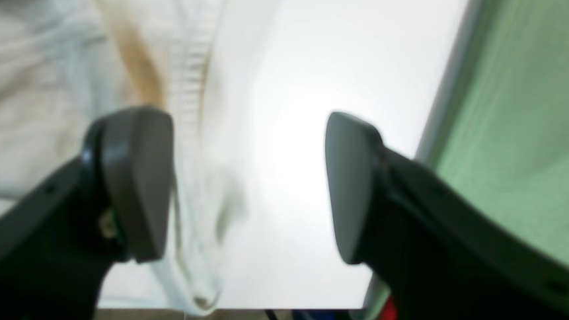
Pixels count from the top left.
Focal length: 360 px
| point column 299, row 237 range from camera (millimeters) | 197 |
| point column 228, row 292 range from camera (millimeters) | 191 |
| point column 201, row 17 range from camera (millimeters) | 148 |
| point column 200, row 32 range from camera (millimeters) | 149 |
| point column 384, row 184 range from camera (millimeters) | 83 |
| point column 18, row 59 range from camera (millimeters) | 127 |
